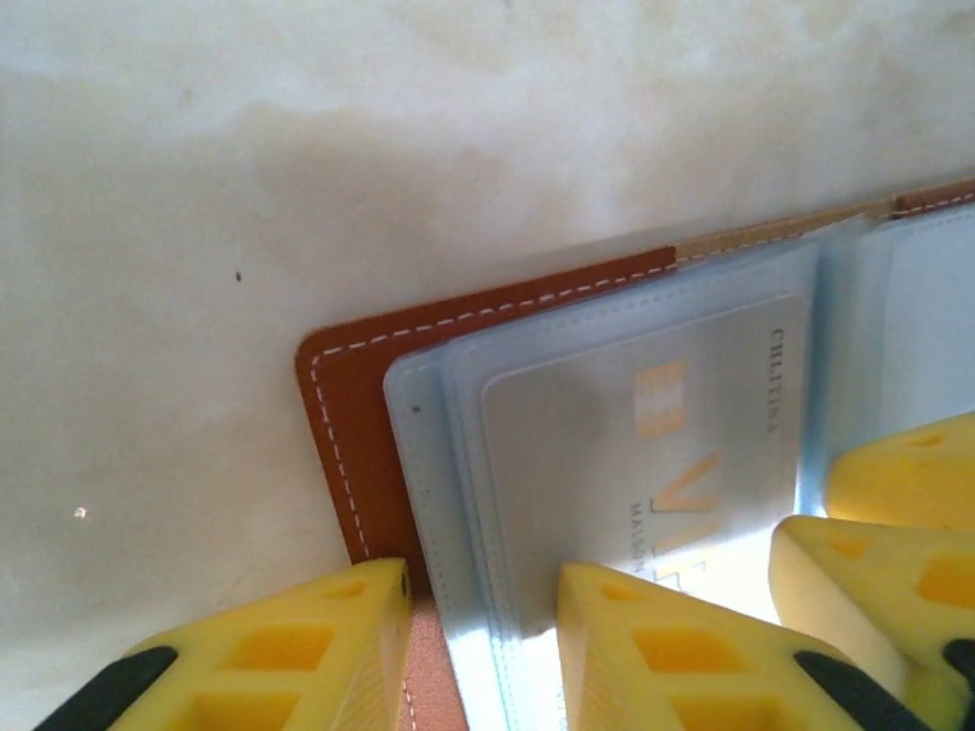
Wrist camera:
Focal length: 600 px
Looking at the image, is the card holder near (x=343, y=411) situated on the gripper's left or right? left
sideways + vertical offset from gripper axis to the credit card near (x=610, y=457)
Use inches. right: 0.8 and up: 0.8
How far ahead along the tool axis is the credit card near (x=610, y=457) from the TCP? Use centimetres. 0.6
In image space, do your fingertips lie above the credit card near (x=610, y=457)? no
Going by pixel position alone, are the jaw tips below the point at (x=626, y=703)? no
